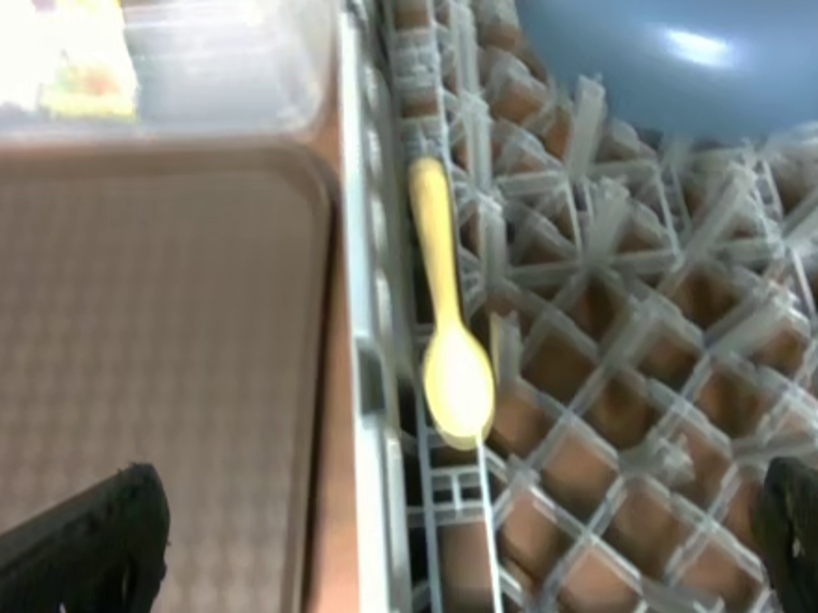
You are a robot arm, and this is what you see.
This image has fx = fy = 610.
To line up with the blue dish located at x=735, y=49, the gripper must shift right.
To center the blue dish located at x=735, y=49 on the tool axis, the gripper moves 12.3 cm right and 6.0 cm up.
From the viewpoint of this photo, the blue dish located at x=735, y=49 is 26.2 cm away.
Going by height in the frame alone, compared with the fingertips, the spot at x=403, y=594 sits lower.
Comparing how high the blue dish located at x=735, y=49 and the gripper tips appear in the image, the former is higher.
